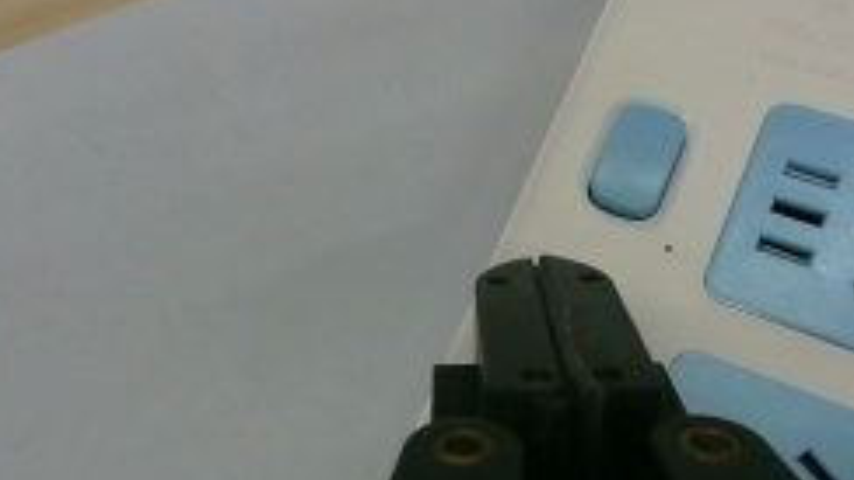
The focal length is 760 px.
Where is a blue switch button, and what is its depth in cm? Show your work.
Position in the image: (638, 159)
Edges: (616, 215), (657, 111)
Span in pixels = √((657 − 616)² + (215 − 111)²) = 112 px
Physical span ≈ 1.8 cm
Depth = focal length × physical span / span in pixels = 760 × 1.8 / 112 = 12.2 cm
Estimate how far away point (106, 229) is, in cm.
16.9
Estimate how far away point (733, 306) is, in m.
0.109
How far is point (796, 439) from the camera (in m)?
0.102
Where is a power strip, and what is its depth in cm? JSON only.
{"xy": [789, 173], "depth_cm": 11.4}
